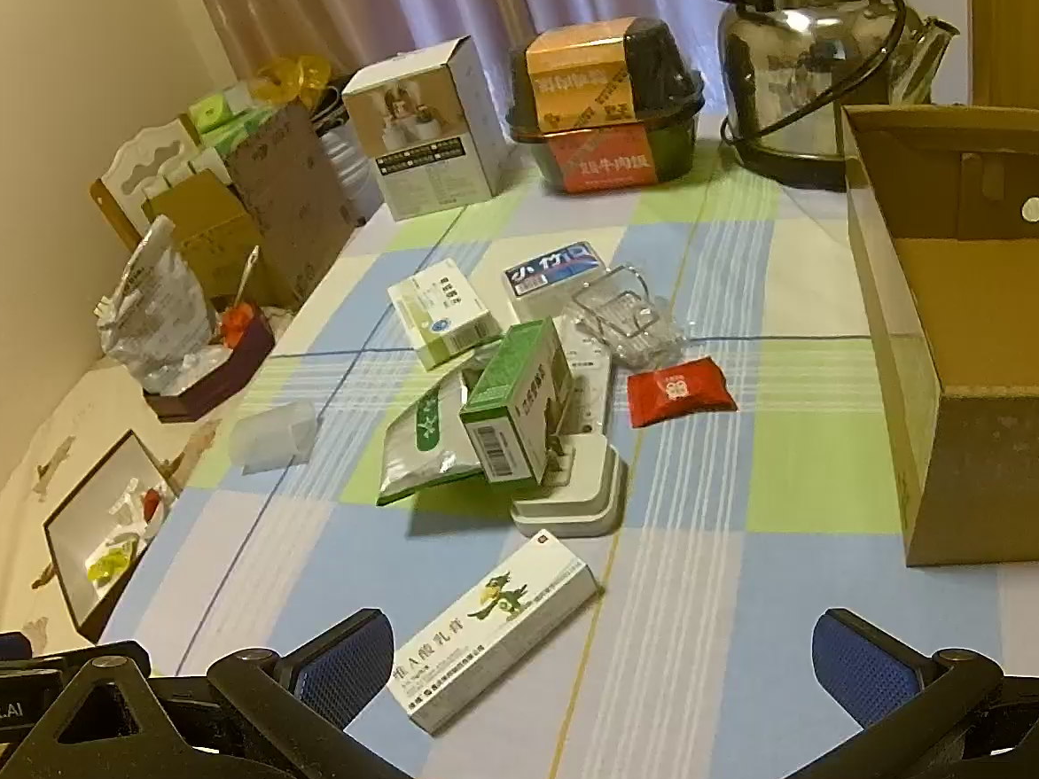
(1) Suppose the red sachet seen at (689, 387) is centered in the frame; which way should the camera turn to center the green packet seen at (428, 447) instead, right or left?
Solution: left
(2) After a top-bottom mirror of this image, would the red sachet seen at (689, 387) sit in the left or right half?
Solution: right
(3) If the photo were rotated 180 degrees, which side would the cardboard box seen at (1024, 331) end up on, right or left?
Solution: left
